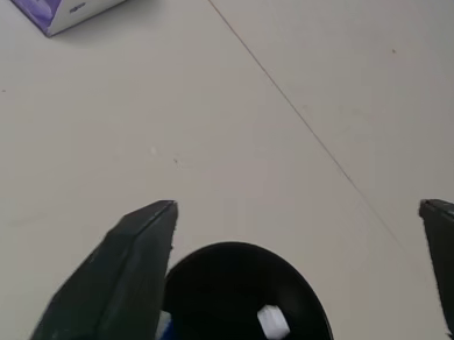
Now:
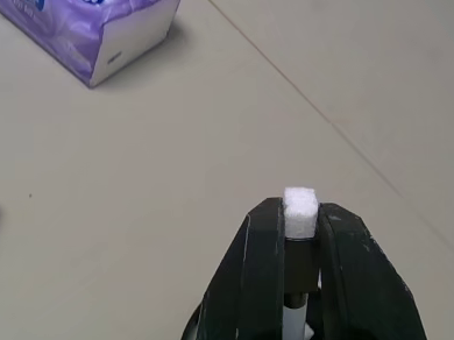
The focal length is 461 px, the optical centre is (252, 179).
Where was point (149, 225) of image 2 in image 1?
[102, 190]
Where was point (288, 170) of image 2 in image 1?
[248, 149]
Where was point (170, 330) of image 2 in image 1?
hidden
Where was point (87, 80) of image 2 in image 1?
[45, 28]
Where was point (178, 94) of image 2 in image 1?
[142, 57]
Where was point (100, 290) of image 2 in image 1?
[44, 254]
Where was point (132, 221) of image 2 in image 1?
[83, 184]
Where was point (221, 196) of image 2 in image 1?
[180, 167]
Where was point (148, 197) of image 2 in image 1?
[103, 160]
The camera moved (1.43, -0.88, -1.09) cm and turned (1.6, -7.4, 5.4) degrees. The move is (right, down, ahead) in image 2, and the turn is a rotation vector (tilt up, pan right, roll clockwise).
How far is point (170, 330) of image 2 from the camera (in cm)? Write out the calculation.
Same point in image 1: hidden, so can't triangulate
Estimated depth: about 28.3 cm
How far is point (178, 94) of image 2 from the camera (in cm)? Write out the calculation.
Same point in image 1: (142, 57)
Lens distortion: small
Corrected for the turn = (142, 57) rotated by (-1.6, 7.4, -5.4) degrees = (194, 81)
Disparity in x = 194 - 178 = 16 px
Pixels from centre = 194 - 252 = -58 px
Depth = (focal length * move right - pixels from centre * move ahead) / disparity = (461 * 1.43 - (-58) * (-1.09)) / 16 = (659.23 - 63.22) / 16 = 596.01 / 16 = 37.3 cm
